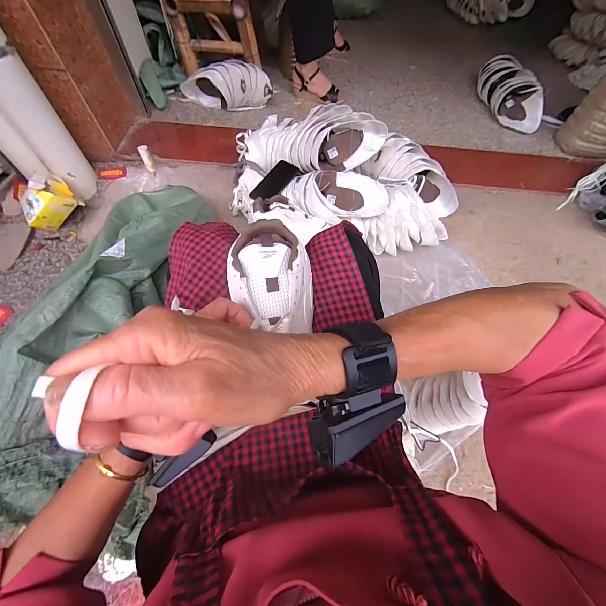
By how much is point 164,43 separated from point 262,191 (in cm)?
83.8

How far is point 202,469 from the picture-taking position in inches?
12.58

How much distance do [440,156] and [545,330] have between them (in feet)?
3.583

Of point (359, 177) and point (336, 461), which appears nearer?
point (336, 461)

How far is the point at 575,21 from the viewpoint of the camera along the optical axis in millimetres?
1291

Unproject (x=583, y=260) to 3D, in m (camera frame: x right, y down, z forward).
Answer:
(0.909, -0.136, 0.897)

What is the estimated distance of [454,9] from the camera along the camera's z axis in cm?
158.7

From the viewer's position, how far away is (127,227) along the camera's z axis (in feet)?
1.913

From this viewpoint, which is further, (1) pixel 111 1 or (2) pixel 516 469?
(1) pixel 111 1

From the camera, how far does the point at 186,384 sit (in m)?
0.115

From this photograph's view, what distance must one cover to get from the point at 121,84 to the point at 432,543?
1.377 meters

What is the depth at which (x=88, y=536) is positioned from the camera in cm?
24.5

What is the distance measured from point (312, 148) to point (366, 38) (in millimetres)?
1168

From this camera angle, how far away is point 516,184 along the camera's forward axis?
98.8cm

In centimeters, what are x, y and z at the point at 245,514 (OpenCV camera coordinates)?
(-4.9, 17.9, 23.4)

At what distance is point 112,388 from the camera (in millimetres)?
111

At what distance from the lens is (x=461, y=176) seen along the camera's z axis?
1.001 metres

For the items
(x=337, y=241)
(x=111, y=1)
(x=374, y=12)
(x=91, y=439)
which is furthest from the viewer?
(x=374, y=12)

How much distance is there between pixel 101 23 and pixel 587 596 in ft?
4.600

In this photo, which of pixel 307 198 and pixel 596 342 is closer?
pixel 596 342

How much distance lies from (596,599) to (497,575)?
4.4cm

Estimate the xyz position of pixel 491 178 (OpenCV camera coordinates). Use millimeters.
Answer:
(688, -453, 1009)

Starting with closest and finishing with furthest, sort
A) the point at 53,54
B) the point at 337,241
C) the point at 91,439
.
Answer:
1. the point at 91,439
2. the point at 337,241
3. the point at 53,54
